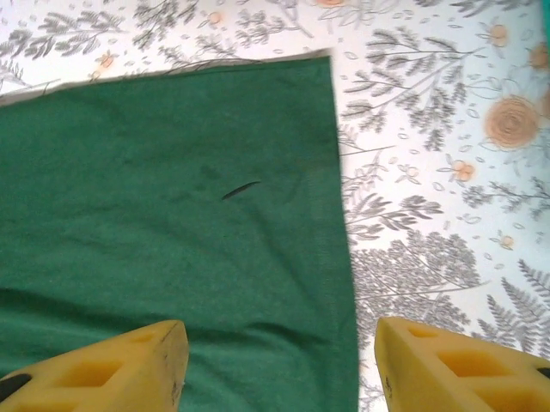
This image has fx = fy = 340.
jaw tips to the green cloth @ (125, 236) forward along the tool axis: 175 millimetres
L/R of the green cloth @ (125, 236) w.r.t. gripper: left
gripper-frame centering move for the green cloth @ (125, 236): left by 128 millimetres; down by 70 millimetres
